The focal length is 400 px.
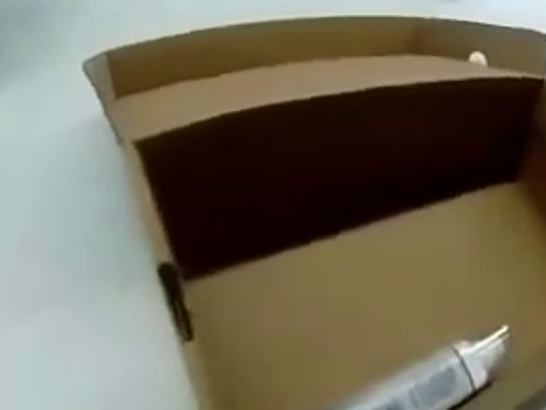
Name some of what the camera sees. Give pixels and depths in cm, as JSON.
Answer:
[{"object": "shoe box", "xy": [371, 258], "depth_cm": 23.3}]

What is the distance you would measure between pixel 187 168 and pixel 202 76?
15.4cm

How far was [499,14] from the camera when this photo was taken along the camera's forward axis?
21.41 inches

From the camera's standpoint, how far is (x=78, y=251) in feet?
0.730

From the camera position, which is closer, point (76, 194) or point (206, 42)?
point (76, 194)

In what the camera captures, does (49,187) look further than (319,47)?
No

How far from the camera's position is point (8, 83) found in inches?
13.07

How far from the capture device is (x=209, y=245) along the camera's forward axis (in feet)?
0.725

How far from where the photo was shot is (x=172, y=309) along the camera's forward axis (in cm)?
12.9

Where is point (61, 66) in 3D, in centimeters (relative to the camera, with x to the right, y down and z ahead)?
(-20.8, -14.8, 34.6)

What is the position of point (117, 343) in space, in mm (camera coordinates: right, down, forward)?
(-82, 72, 191)

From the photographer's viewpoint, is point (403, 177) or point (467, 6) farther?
point (467, 6)

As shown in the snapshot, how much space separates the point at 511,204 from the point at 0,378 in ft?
1.212

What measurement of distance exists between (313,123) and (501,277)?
0.163m

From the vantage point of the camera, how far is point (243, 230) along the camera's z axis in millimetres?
225

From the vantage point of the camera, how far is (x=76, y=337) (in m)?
0.190

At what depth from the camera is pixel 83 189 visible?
0.826 feet

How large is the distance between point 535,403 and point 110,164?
327 mm
